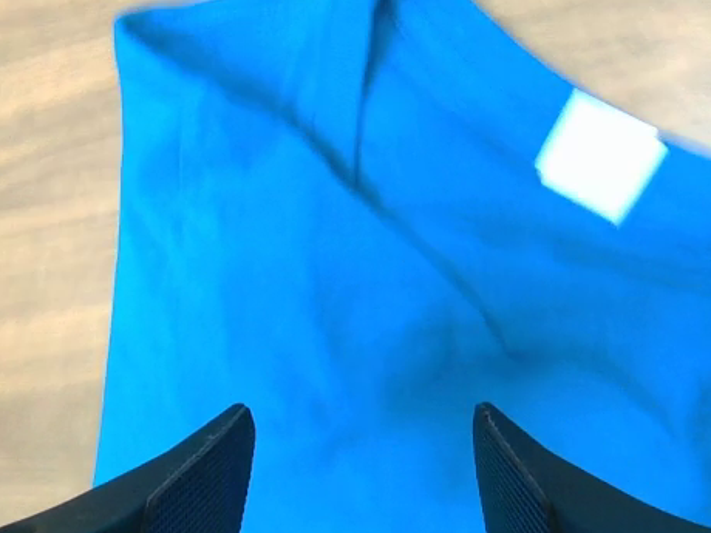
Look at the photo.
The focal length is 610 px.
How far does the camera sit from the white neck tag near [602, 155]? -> Roughly 16.9 cm.
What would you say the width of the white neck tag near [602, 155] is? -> Best guess: 3.0 cm.
